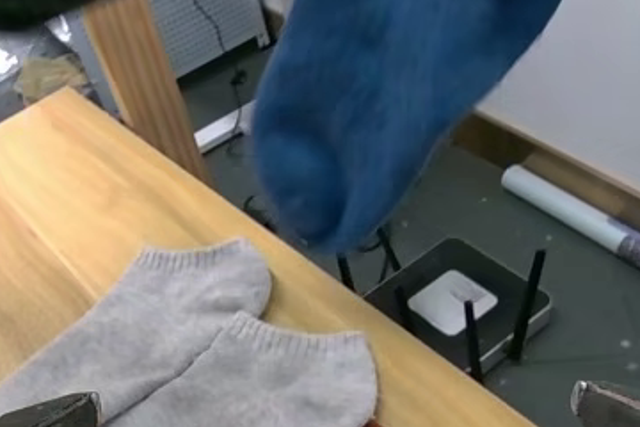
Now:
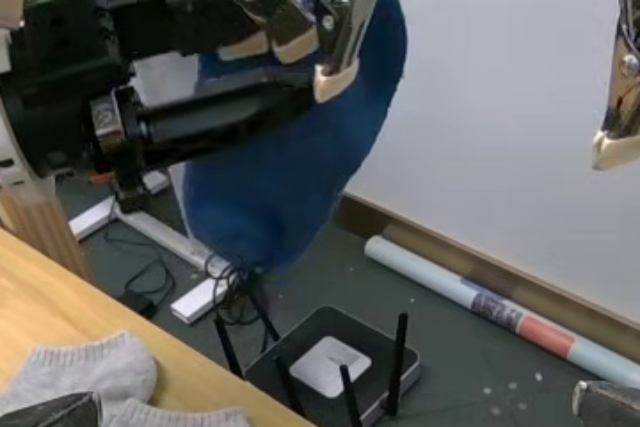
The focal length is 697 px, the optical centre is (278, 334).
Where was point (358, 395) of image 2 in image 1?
[480, 335]
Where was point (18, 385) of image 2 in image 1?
[124, 287]
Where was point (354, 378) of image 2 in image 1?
[478, 316]
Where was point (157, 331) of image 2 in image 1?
[275, 241]
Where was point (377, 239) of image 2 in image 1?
[517, 169]
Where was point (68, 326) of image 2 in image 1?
[180, 229]
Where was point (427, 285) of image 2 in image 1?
[568, 223]
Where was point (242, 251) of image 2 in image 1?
moved
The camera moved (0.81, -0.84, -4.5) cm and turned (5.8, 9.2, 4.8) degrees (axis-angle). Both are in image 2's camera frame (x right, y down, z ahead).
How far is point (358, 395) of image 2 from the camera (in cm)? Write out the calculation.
Same point in image 1: (480, 335)
Lens distortion: small
Corrected for the turn = (480, 335) rotated by (-5.8, -9.2, -4.8) degrees = (366, 393)
Shift in x = 366 − 358 = 8 px, too small to triangulate
Estimated depth ≈ 114.1 cm
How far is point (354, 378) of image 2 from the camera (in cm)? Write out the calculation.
Same point in image 1: (478, 316)
Lens distortion: small
Corrected for the turn = (478, 316) rotated by (-5.8, -9.2, -4.8) degrees = (362, 375)
Shift in x = 362 − 354 = 8 px, too small to triangulate
Estimated depth ≈ 116.5 cm
